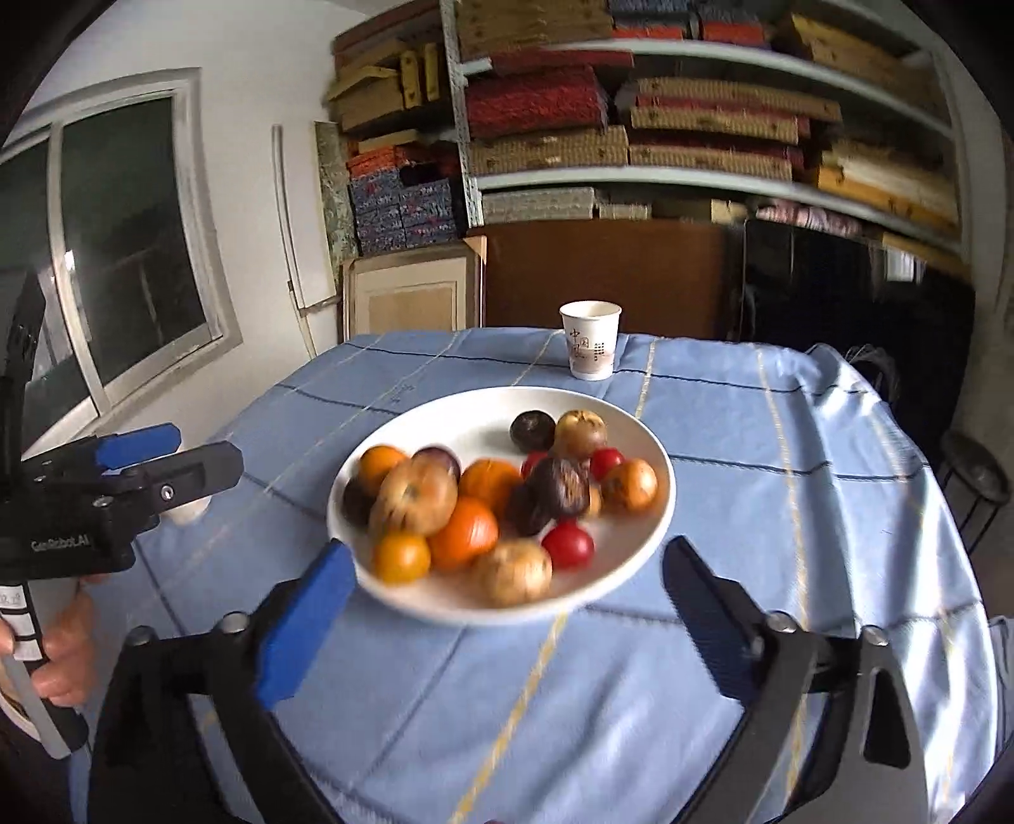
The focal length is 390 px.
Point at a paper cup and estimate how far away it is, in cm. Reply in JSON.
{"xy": [589, 321], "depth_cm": 42.0}
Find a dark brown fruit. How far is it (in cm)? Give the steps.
Location: (526, 516)
Endpoints: (510, 493), (537, 533)
Span in the image = sqrt((537 - 510)^2 + (533 - 493)^2) = 48 px
Actual span ≈ 3.0 cm
Depth = focal length * actual span / span in the image = 390 * 3.0 / 48 = 24.4 cm
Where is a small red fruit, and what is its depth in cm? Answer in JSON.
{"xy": [568, 544], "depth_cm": 22.3}
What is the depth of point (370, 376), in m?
0.550
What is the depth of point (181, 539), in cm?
28.3
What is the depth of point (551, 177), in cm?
107.6
